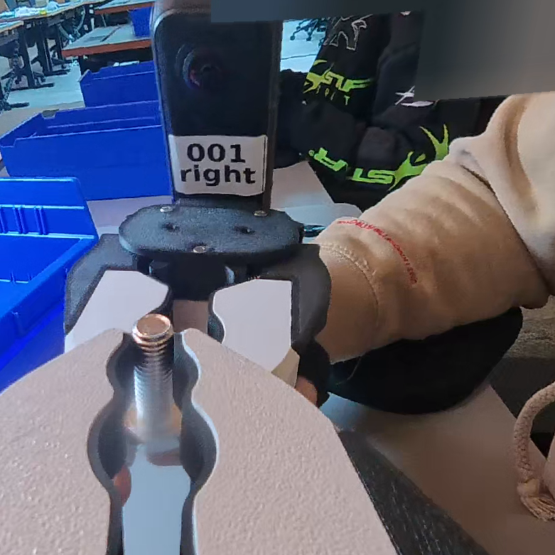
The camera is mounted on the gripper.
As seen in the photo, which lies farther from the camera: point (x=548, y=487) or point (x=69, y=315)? Point (x=548, y=487).
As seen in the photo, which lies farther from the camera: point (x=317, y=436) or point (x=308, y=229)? Point (x=308, y=229).
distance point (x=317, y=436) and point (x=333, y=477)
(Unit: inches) Approximately 0.4 in.
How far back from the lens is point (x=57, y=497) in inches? Approximately 2.9 in.
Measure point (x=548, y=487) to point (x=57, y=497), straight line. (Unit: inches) Approximately 11.5 in.
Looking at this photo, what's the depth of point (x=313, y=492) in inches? Approximately 3.2 in.
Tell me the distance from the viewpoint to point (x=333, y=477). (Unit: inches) Approximately 3.4 in.
